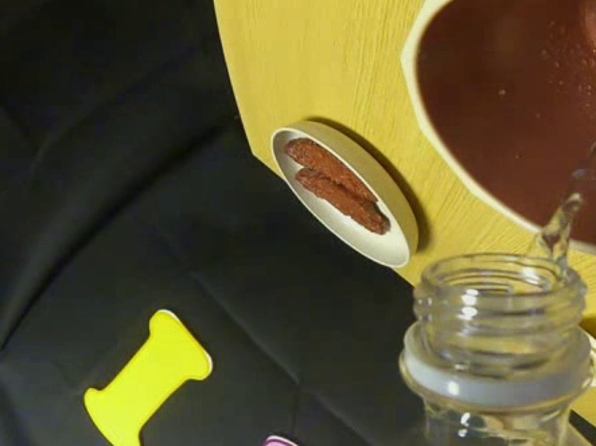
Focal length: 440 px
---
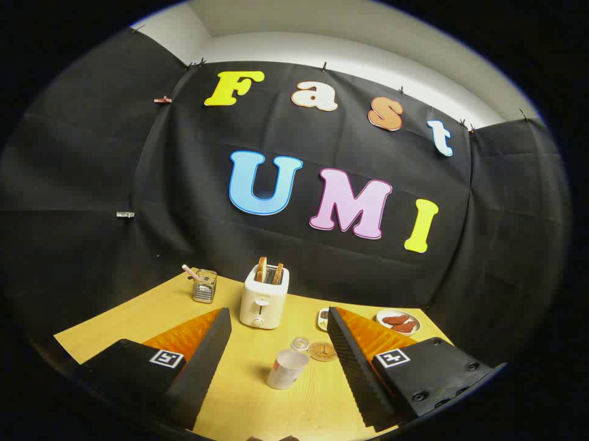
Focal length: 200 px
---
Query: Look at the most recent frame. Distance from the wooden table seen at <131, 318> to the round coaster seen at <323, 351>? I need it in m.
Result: 0.539
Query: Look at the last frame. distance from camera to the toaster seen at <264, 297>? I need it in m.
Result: 0.482
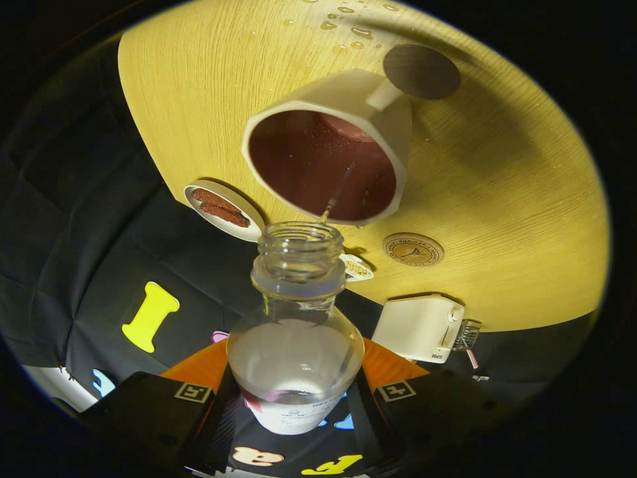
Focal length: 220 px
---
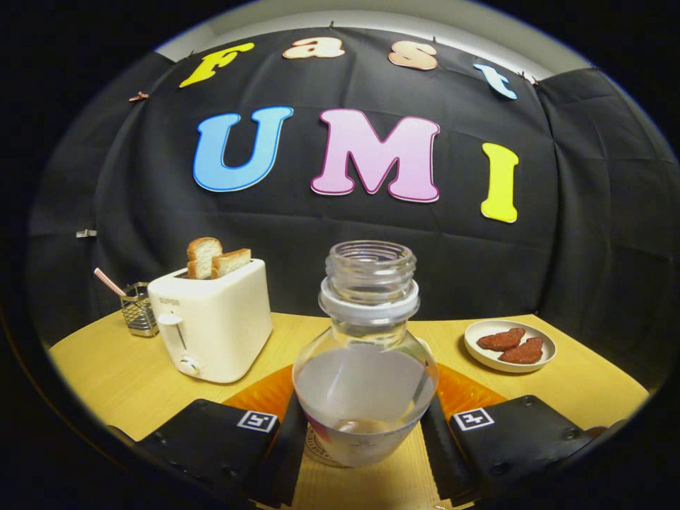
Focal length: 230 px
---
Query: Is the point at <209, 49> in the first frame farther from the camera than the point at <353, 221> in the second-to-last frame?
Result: Yes.
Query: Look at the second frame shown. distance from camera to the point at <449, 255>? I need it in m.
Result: 0.911
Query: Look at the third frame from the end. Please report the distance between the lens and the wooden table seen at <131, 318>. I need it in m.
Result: 0.338
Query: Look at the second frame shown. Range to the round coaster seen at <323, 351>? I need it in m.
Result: 0.427
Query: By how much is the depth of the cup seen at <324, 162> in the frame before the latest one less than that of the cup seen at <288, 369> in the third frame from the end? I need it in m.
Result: 0.095
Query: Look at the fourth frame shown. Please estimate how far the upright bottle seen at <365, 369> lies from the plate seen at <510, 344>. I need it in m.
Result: 0.408
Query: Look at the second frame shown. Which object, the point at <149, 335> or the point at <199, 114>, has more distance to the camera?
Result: point at <199, 114>
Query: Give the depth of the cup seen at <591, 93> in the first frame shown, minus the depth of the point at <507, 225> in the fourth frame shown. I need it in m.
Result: -0.478
